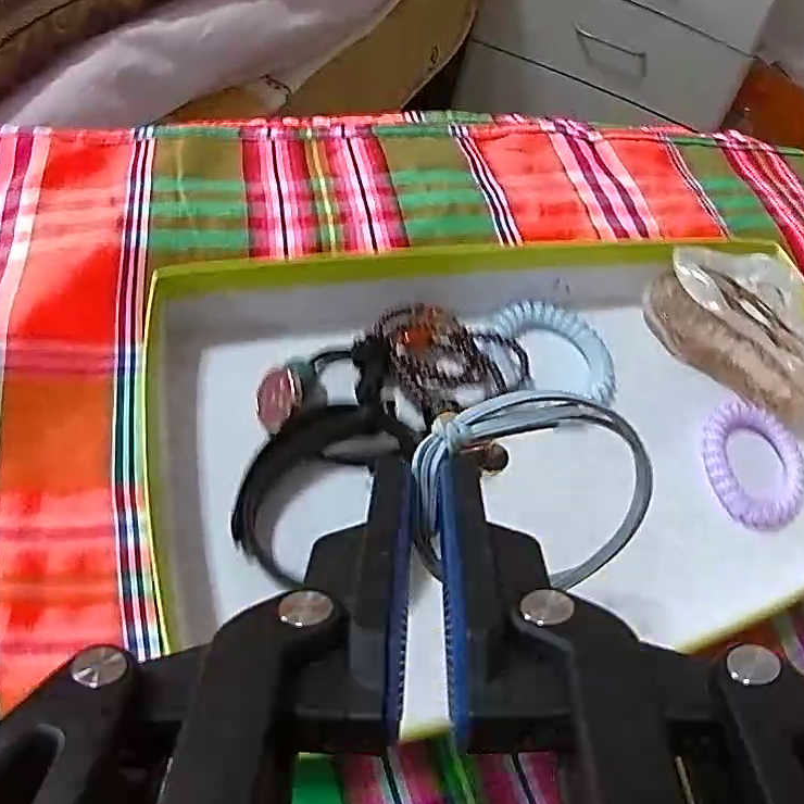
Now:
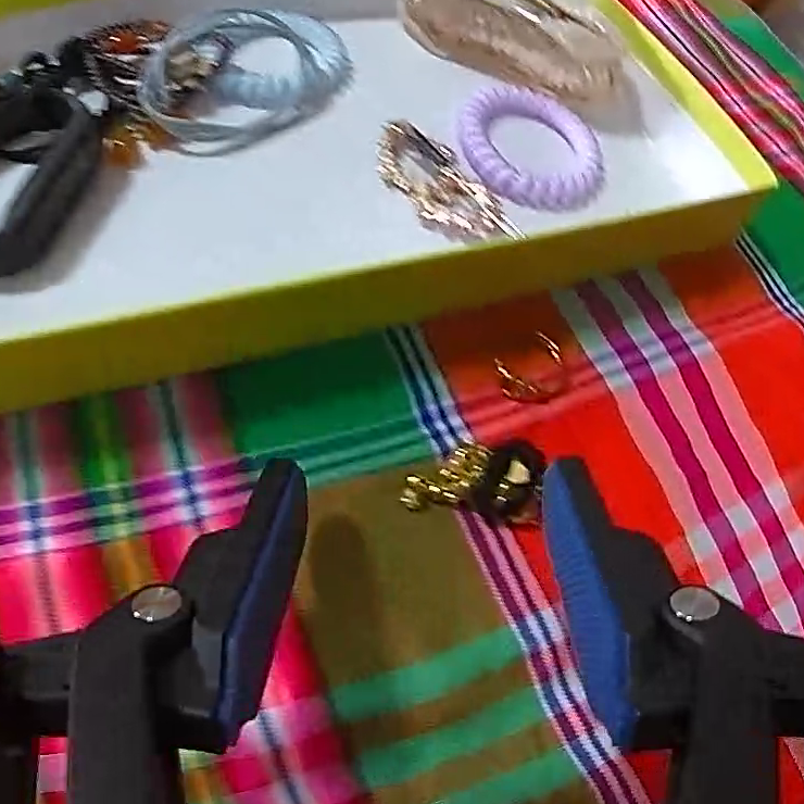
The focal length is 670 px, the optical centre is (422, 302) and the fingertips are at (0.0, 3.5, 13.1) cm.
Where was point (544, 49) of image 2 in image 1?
[773, 372]
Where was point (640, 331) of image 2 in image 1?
out of view
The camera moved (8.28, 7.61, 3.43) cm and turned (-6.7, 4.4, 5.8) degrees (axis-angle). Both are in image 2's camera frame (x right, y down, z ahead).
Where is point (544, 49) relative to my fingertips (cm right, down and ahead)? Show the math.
Same point in image 1: (773, 372)
Lens distortion: too large to triangulate
Estimated depth ≈ 22.2 cm
Right of the camera ≈ 4.3 cm
Down from the camera ≈ -8.9 cm
Offset = (right, down, depth) − fingertips = (4.3, -8.9, 22.2) − (0.0, 3.5, 13.1) = (4.3, -12.4, 9.1) cm
Between the fingers? no
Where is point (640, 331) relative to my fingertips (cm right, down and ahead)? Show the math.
Same point in image 1: out of view, so can't triangulate
Estimated depth ≈ 19.0 cm
Right of the camera ≈ 6.4 cm
Down from the camera ≈ 0.9 cm
Offset = (right, down, depth) − fingertips = (6.4, 0.9, 19.0) − (0.0, 3.5, 13.1) = (6.4, -2.6, 5.9) cm
Between the fingers? no
